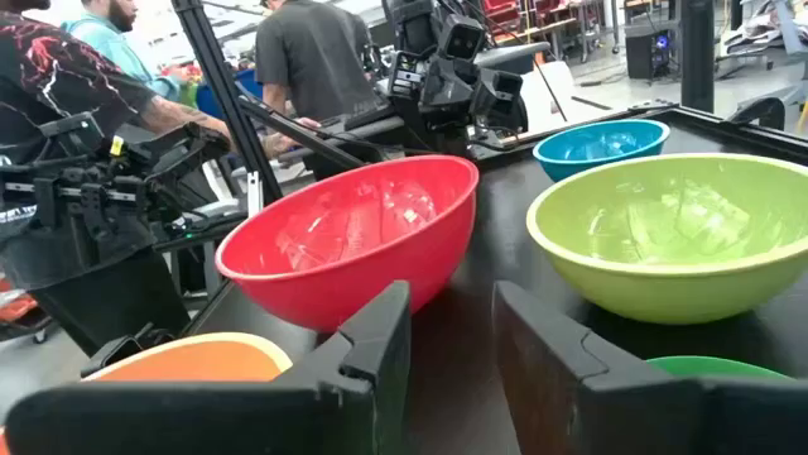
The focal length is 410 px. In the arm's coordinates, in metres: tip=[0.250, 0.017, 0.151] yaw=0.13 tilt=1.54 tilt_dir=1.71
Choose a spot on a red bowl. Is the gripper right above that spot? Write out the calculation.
Red bowl: at (352, 240)
Where the gripper would land: below the picture
Offset right in the picture ≈ -0.098 m
Offset up in the picture ≈ 0.314 m
Picture right, in the arm's axes = (cos(yaw), sin(yaw)) = (cos(0.13), sin(0.13)) = (0.992, 0.130)
Picture up, in the arm's axes = (-sin(yaw), cos(yaw)) = (-0.130, 0.992)
Move = offset right × picture right + offset up × picture up = -0.098 × (0.992, 0.130) + 0.314 × (-0.130, 0.992) = (-0.138, 0.299) m
New position = tip + move = (0.250, 0.017) + (-0.138, 0.299) = (0.112, 0.316) m
Distance to move = √((-0.138)² + 0.299²) = 0.329 m
Lined up (within 0.02 m)? 0.329 ≥ 0.02, so no
